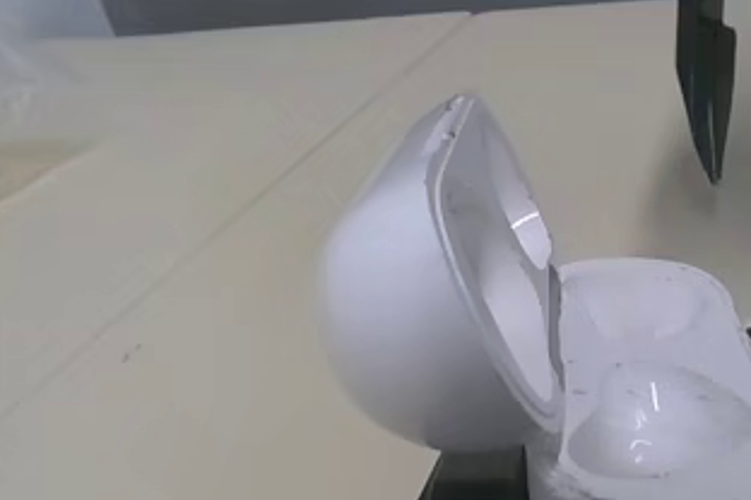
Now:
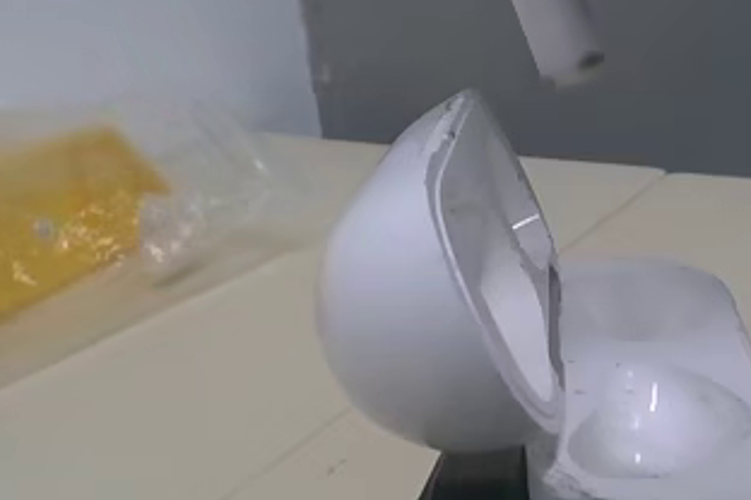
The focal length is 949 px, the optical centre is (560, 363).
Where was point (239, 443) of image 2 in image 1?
[26, 362]
